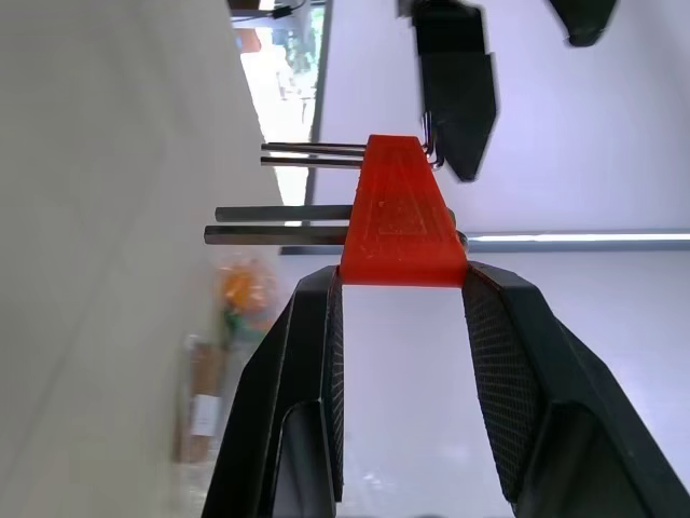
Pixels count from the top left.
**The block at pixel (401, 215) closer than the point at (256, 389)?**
No

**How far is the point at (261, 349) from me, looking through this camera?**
7.1 cm

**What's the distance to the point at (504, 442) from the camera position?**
7.3 cm

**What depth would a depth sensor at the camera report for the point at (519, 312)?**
7.1 cm

